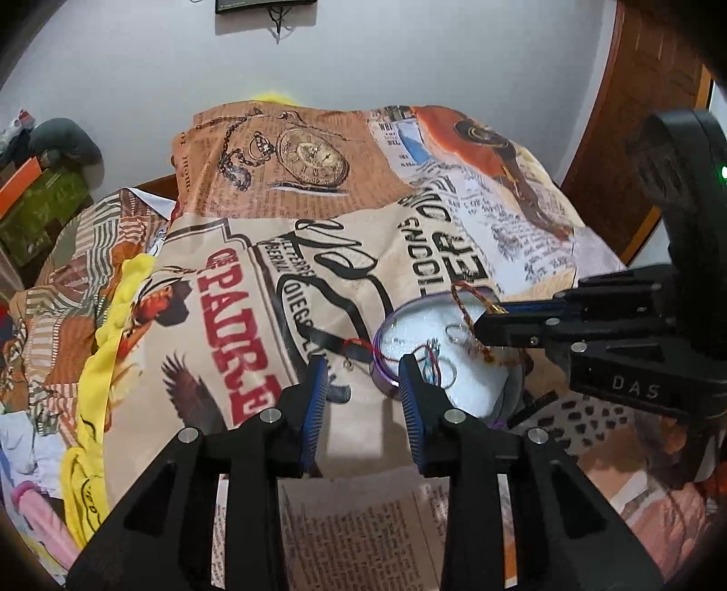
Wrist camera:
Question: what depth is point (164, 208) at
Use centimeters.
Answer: 58.4 centimeters, roughly.

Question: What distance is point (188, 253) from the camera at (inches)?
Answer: Around 11.4 inches.

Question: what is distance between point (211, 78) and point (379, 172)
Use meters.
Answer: ~1.000 meters

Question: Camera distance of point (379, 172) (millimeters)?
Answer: 474 millimeters, roughly.

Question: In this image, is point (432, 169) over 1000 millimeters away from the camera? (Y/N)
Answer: N

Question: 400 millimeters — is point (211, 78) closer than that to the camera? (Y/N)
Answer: N

